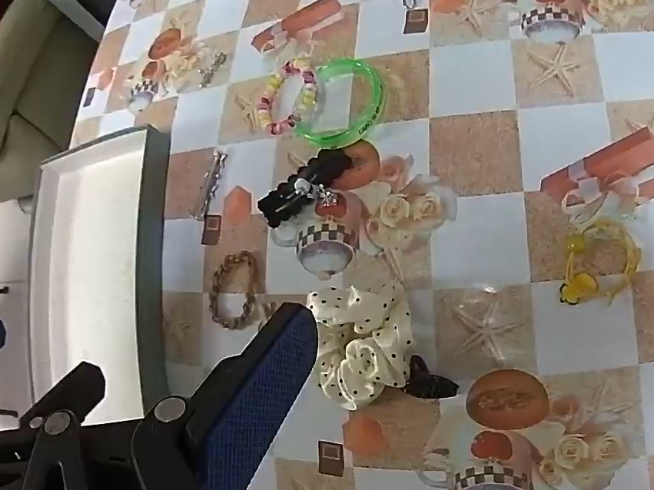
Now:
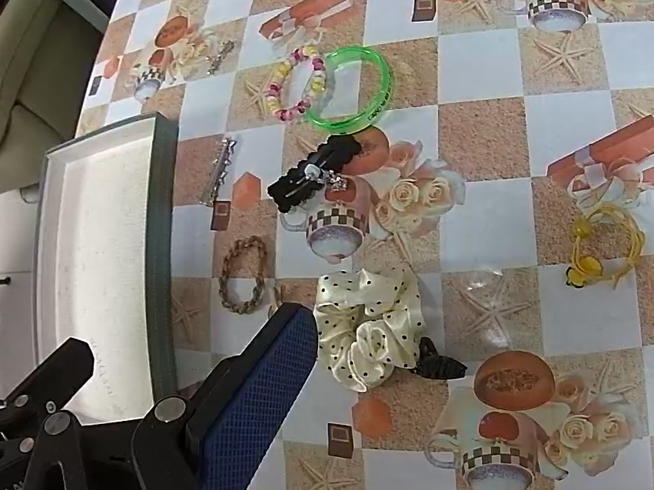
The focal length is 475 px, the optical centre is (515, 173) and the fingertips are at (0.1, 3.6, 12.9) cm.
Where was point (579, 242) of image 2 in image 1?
[573, 258]
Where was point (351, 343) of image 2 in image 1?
[341, 361]
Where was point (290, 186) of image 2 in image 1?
[280, 201]
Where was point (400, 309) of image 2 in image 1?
[389, 327]
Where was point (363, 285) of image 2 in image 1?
[352, 302]
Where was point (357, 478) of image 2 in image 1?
out of view
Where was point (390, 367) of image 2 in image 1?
[380, 386]
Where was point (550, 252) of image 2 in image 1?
[544, 268]
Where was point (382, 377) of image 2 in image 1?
[372, 395]
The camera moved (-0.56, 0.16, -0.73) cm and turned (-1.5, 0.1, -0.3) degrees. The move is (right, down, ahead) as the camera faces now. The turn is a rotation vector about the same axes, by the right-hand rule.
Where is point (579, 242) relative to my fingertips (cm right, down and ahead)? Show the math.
Match in image 1: (573, 258)
Lens distortion: small
With the camera's turn undone = (573, 258) rotated by (1.5, -0.1, 0.3) degrees = (571, 246)
Parallax in x = 571 - 579 = -8 px, too small to triangulate
Depth ≈ 32.2 cm
Right of the camera = (x - centre x) × depth / focal length = (579 - 515) × 32.2 / 475 = 4.3 cm
Down from the camera = (y - centre y) × depth / focal length = (242 - 173) × 32.2 / 475 = 4.7 cm
From the fingertips = (right, down, depth) - fingertips = (4.3, 4.7, 32.2) - (0.1, 3.6, 12.9) = (4.2, 1.1, 19.3) cm
Between the fingers? no
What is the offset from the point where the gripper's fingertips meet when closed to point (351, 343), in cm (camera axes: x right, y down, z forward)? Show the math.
Match in image 1: (341, 361)
Lens distortion: too large to triangulate
Depth ≈ 28.8 cm
Right of the camera ≈ -10.9 cm
Down from the camera ≈ 11.3 cm
From the fingertips = (right, down, depth) - fingertips = (-10.9, 11.3, 28.8) - (0.1, 3.6, 12.9) = (-11.0, 7.7, 15.9) cm
Between the fingers? no
